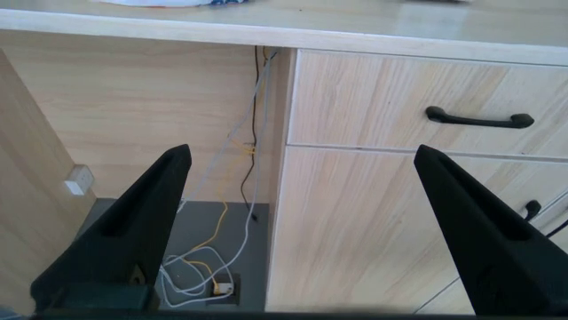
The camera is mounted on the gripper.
- Figure out the depth difference between the spot at pixel (218, 145) and the closer spot at pixel (427, 131)
Options: 103 centimeters | 46 centimeters | 68 centimeters
- 68 centimeters
- Figure out the depth difference between the spot at pixel (19, 290) and the closer spot at pixel (134, 197)
Options: 81 centimeters | 48 centimeters
- 81 centimeters
- Figure out the depth difference between the spot at pixel (64, 188) and the closer spot at pixel (180, 92)
Options: 29 centimeters | 16 centimeters
- 16 centimeters
- So how far is the spot at pixel (19, 290) from the spot at pixel (134, 197)?
Options: 117 centimeters | 12 centimeters | 54 centimeters | 25 centimeters
- 117 centimeters
- What's the range from the camera to the spot at pixel (250, 229)?
Options: 77 centimeters | 120 centimeters
- 120 centimeters
